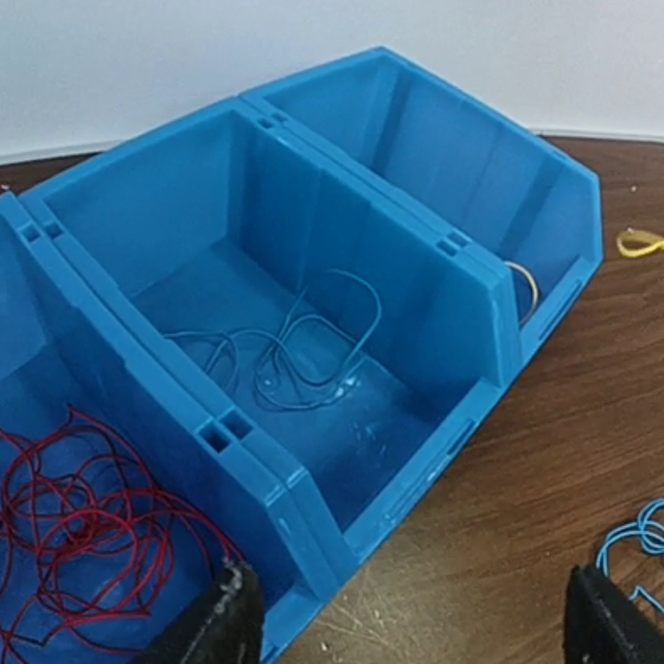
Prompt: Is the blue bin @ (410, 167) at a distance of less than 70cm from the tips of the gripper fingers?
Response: yes

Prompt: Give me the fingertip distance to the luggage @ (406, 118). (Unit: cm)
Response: not in this picture

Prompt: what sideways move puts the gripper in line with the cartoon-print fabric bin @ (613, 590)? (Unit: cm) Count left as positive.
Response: no cartoon-print fabric bin visible

